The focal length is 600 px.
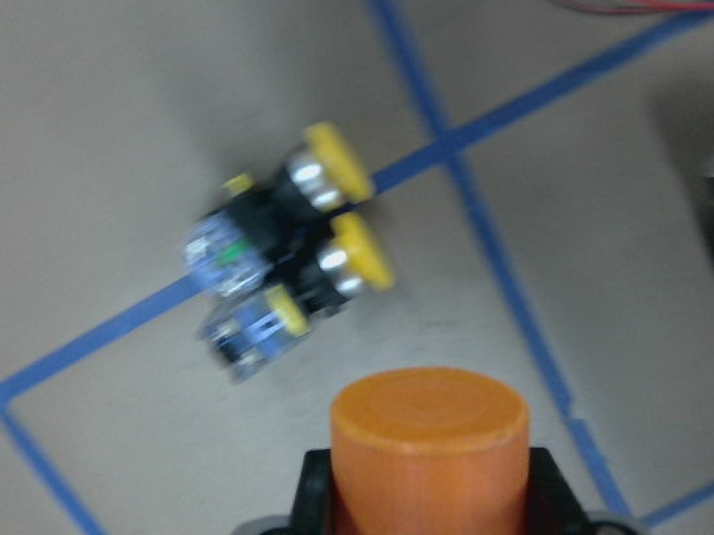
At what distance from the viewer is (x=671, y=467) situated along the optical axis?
0.31m

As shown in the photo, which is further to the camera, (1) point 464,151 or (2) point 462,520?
(1) point 464,151

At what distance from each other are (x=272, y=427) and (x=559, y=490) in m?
0.19

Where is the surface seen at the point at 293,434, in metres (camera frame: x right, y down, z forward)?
(-0.031, 0.082, 0.298)

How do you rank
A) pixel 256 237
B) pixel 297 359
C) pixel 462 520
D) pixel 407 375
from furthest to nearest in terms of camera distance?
pixel 297 359, pixel 256 237, pixel 407 375, pixel 462 520

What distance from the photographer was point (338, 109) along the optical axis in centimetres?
26.1

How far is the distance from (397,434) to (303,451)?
0.612ft

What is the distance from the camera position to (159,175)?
0.27 metres

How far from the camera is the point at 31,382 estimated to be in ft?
0.94

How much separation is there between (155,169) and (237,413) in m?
0.12

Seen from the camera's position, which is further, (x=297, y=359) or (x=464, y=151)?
(x=297, y=359)

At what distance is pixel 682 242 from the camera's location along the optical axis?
0.28 m

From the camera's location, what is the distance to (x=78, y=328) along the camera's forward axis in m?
0.28

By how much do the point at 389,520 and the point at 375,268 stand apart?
0.422ft

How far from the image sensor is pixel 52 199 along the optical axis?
267mm

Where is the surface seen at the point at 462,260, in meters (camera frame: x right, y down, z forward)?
(0.049, -0.003, 0.279)

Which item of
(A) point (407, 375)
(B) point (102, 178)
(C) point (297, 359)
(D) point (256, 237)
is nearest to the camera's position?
(A) point (407, 375)

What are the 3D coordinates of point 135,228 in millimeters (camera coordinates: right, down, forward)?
(-98, -17, 271)

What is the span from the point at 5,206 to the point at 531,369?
0.25 metres

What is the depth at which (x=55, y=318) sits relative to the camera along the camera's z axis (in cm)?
28.0

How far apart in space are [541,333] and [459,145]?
99 mm

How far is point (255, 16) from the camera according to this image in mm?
251

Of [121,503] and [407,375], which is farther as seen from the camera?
[121,503]
